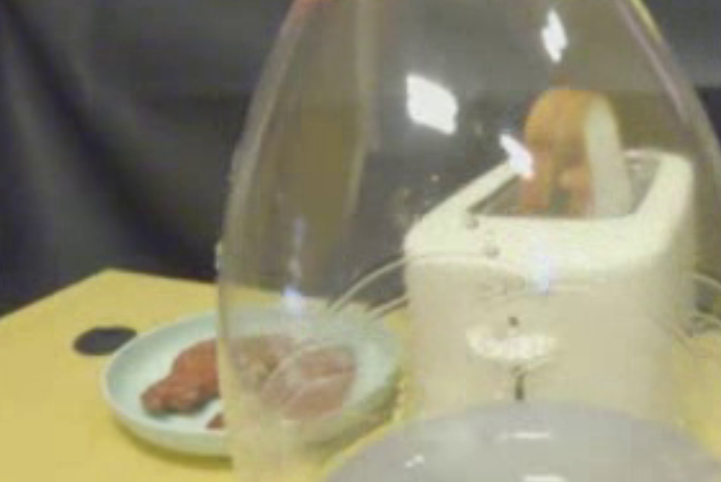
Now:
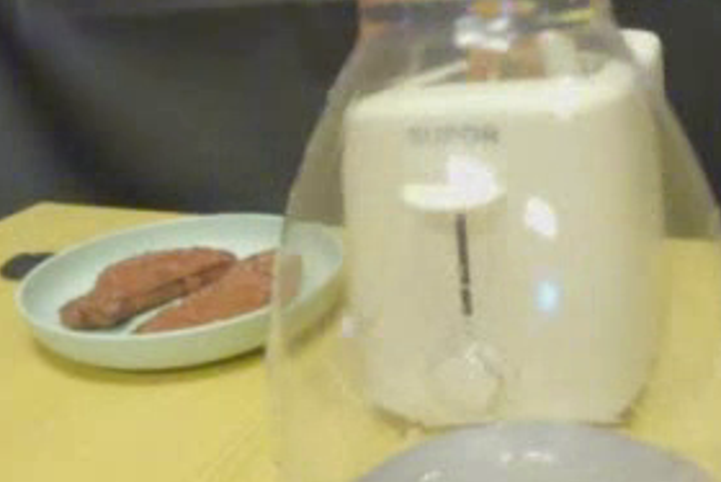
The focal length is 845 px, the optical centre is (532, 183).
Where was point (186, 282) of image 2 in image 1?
[256, 368]
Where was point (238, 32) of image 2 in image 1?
hidden
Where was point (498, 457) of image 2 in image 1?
moved
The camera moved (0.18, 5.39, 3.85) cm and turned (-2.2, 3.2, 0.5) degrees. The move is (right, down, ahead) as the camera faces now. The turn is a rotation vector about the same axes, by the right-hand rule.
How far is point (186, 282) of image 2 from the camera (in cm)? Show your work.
Same point in image 1: (256, 368)
Lens distortion: too large to triangulate
Depth ≈ 49.6 cm
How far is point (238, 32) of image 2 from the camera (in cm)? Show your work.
Same point in image 1: hidden, so can't triangulate
Depth ≈ 69.6 cm
